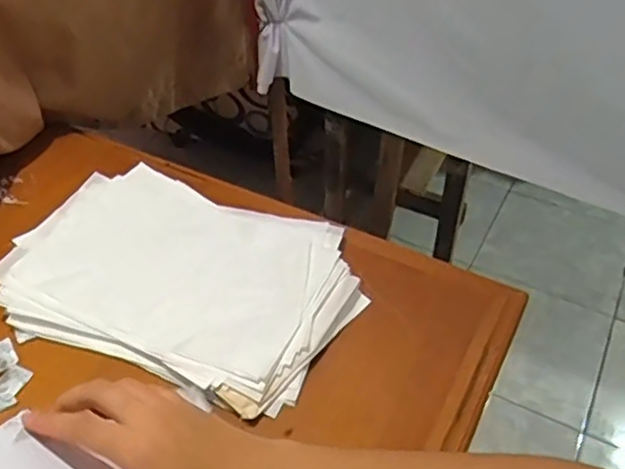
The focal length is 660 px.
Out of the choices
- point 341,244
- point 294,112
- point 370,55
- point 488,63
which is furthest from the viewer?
point 294,112

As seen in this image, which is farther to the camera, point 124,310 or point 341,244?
point 341,244

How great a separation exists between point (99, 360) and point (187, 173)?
0.35 m

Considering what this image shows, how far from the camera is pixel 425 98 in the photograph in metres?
1.12

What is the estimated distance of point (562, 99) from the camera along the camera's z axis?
1060 millimetres

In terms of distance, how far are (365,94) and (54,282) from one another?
627 mm

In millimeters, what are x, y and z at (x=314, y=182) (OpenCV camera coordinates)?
(7, -172, 2161)

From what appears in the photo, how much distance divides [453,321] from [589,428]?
0.97 metres

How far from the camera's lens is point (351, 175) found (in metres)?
1.86

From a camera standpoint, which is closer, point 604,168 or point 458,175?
point 604,168

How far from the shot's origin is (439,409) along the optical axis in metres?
0.70

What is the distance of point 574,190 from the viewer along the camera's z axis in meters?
1.12

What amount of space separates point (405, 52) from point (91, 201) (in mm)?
570

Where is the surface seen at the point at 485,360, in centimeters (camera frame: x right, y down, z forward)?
(19.5, 14.2, 74.4)

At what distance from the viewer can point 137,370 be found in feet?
2.33

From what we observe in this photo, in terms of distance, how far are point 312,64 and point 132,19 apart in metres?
0.32

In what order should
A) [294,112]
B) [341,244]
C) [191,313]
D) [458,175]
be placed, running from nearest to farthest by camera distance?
1. [191,313]
2. [341,244]
3. [458,175]
4. [294,112]

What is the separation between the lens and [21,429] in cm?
37.8

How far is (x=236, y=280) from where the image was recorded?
787mm

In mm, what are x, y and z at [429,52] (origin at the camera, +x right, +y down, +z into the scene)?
(192, -300, 1087)

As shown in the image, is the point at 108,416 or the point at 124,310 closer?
the point at 108,416

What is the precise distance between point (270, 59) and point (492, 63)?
387 mm

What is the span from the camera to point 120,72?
1064 millimetres
